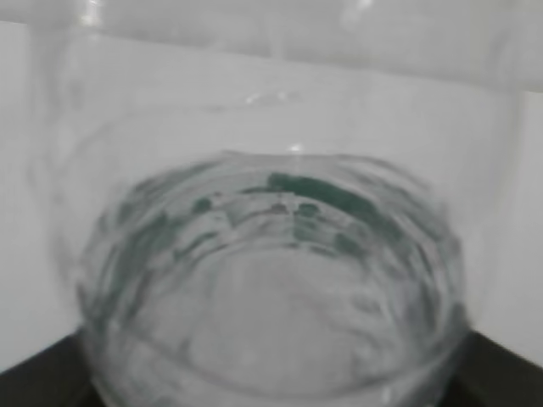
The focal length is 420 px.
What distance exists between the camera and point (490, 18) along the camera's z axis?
38.0cm

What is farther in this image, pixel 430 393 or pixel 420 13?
pixel 420 13

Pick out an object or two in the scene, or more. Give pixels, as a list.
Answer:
- bottle (271, 280)

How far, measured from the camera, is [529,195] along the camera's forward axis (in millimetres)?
270

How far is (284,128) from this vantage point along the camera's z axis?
0.309m

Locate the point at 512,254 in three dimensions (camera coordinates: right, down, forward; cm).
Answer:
(13.1, 3.7, 23.1)

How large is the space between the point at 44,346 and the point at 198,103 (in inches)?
7.70

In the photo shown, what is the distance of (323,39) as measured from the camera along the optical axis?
1.258 ft

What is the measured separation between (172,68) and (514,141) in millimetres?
278

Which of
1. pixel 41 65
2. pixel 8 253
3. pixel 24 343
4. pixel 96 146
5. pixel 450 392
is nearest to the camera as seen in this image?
pixel 450 392

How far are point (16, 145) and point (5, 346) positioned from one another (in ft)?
0.560

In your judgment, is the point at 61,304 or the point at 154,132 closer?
the point at 61,304

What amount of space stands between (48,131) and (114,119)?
45mm

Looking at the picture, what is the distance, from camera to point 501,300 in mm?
208

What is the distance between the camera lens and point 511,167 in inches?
11.56

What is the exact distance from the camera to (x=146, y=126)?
296mm

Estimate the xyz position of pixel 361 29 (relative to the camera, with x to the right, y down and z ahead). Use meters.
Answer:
(0.081, -0.146, 0.384)

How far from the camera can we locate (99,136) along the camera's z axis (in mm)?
288
